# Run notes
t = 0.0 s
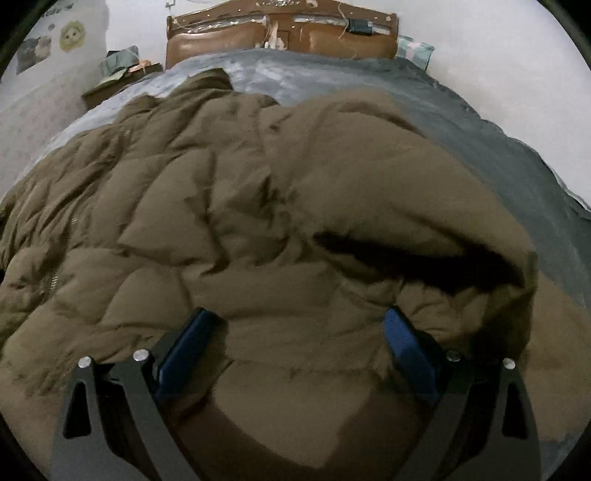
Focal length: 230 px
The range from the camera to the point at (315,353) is 9.9 cm.
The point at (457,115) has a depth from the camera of 51.9 cm.
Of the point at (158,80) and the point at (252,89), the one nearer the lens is the point at (252,89).
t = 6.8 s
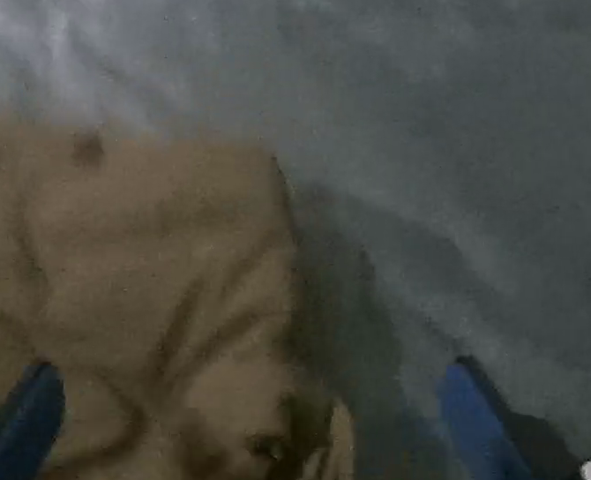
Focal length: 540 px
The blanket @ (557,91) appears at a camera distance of 40.2 cm.
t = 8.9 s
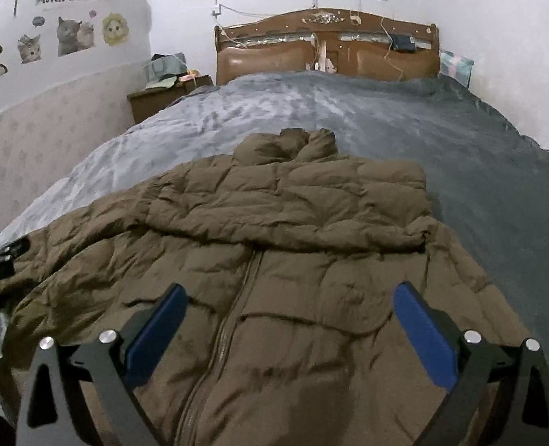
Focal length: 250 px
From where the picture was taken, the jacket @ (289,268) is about 27.4 cm away.
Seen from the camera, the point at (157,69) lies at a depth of 179.5 cm.
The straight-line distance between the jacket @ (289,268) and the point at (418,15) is 228.4 cm.
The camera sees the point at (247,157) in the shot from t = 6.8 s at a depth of 22.1 cm.
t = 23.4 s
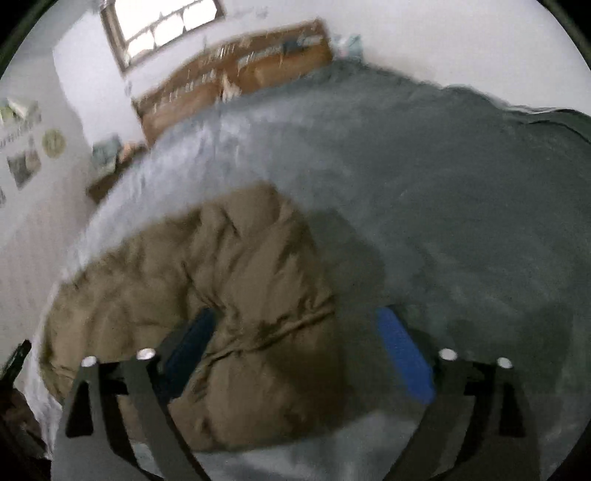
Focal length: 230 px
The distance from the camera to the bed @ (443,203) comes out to 27.2 cm.
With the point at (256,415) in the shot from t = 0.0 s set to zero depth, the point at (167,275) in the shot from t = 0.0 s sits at 4.2 cm.
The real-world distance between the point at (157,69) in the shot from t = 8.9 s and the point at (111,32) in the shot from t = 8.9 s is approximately 61.1 cm.
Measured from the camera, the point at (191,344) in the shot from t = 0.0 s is 8.3 cm away.
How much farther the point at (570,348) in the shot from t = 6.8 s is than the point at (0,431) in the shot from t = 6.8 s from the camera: 16.0 cm.
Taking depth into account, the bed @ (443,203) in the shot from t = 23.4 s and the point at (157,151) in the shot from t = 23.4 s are 163.6 cm apart.
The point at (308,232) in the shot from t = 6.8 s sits 28.9 cm from the camera.
